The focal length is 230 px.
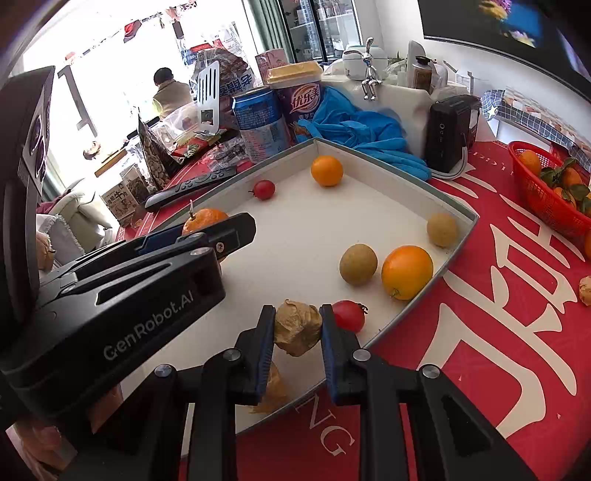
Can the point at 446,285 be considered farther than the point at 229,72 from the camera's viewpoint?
No

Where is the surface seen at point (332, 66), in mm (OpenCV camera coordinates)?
(59, -313, 284)

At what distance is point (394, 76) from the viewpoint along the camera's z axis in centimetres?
19.1

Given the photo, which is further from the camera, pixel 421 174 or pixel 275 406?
pixel 421 174

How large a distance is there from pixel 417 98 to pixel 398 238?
16.6 centimetres

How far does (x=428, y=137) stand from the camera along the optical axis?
21.0cm

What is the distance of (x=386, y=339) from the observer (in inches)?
5.13

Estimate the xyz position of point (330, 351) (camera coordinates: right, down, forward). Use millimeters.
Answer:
(13, 39, 84)

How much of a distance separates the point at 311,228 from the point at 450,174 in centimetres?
18.0

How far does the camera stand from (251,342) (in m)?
0.089

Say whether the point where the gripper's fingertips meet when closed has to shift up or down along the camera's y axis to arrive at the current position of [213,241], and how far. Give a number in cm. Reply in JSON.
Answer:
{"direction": "up", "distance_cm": 4.2}

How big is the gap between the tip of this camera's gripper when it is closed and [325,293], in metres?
0.035

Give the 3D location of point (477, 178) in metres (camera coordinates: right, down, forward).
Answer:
(0.228, -0.095, 0.212)

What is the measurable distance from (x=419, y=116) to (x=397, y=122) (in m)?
0.031

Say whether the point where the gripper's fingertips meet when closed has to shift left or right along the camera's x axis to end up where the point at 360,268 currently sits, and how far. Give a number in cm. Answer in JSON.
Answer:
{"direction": "right", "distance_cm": 3.9}

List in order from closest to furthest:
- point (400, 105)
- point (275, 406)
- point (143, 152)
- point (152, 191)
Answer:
point (275, 406), point (400, 105), point (143, 152), point (152, 191)

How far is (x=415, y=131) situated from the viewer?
213 millimetres

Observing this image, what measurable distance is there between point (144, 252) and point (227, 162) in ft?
0.858

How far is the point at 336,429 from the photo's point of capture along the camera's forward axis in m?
0.101

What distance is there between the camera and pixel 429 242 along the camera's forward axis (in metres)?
0.167

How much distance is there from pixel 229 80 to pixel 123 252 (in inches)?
16.69

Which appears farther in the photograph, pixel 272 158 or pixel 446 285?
pixel 272 158

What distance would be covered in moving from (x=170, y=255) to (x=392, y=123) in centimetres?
26.9

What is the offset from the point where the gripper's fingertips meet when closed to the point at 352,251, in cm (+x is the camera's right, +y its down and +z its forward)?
(3.5, -3.8, 1.9)

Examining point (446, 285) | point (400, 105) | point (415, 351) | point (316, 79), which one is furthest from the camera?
point (316, 79)

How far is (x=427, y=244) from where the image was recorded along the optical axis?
0.165 m

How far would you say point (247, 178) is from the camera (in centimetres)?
23.9
